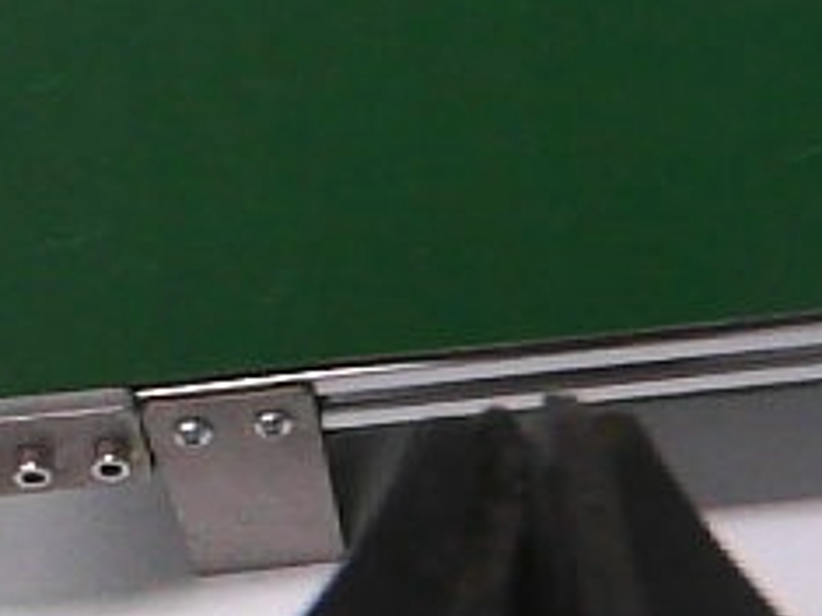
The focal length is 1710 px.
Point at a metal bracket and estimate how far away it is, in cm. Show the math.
Pixel: (236, 449)
Edge pixels: (170, 490), (324, 459)
Apparent span = √((324 − 170)² + (490 − 459)²) = 157 px
Physical span ≈ 3.3 cm
Distance from the camera = focal length × physical span ÷ apparent span = 1710 × 3.3 ÷ 157 = 35.9 cm
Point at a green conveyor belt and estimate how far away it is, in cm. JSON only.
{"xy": [508, 99], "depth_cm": 37.8}
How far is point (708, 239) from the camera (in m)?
0.350
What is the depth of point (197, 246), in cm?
35.3
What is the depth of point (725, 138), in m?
0.369
